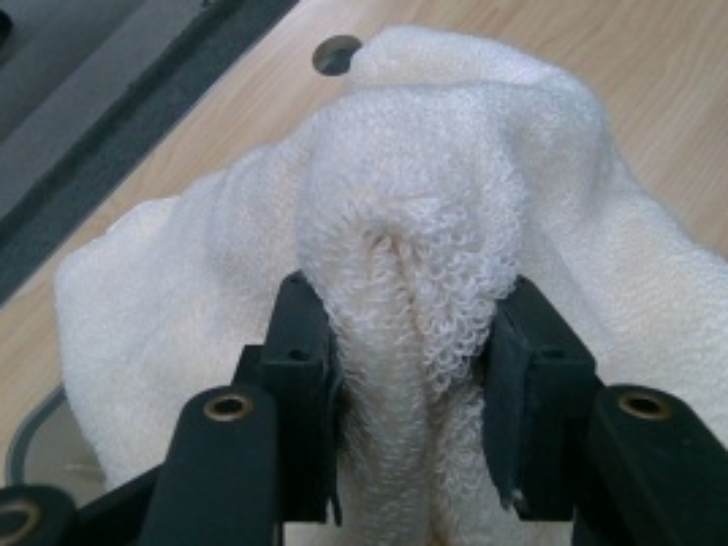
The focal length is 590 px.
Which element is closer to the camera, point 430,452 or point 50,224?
point 430,452

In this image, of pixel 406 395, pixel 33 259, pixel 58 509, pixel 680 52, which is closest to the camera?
pixel 58 509

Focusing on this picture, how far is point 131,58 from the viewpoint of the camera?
1491mm

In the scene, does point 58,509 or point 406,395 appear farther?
point 406,395

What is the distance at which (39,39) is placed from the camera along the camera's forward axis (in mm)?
1612

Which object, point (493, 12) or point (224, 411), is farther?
point (493, 12)

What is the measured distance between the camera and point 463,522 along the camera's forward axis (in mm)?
97

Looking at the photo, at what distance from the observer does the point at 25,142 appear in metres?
1.458

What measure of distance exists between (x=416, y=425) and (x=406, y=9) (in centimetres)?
53.6

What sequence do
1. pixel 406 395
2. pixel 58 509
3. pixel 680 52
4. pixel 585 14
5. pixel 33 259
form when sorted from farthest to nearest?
pixel 33 259, pixel 585 14, pixel 680 52, pixel 406 395, pixel 58 509

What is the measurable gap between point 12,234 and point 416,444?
1551 millimetres

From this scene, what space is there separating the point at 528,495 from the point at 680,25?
0.516 m

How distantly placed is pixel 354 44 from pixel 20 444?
426 mm

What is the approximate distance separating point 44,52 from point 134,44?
28.8 centimetres

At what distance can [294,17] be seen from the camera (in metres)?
0.582

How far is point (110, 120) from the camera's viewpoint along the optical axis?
4.795 ft

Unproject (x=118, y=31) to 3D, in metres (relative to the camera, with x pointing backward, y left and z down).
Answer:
(-1.549, 0.656, -0.644)

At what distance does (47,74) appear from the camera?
154.3 cm

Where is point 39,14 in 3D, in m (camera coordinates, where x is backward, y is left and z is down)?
(-1.657, 0.932, -0.741)

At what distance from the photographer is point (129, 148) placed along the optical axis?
1.413 metres

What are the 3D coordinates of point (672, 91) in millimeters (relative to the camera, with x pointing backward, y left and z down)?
(-458, -235, -139)

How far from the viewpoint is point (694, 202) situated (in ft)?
1.374

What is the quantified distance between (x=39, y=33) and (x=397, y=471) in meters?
1.918
